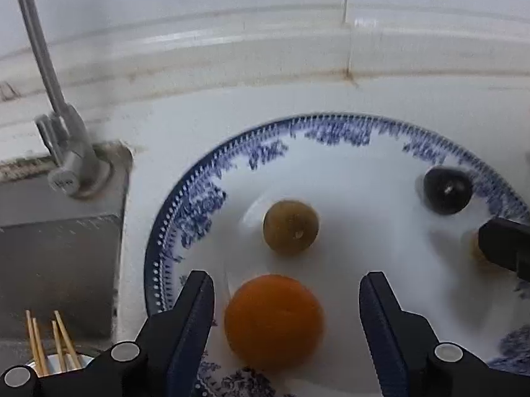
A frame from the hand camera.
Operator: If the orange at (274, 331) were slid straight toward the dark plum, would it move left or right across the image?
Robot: right
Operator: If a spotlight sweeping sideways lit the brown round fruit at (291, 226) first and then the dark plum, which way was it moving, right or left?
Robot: right
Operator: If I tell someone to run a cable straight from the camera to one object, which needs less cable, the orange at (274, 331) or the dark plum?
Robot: the orange
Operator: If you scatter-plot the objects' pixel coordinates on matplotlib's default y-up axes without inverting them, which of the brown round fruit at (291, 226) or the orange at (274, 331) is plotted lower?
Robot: the brown round fruit
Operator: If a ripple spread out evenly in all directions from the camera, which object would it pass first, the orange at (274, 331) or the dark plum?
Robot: the orange
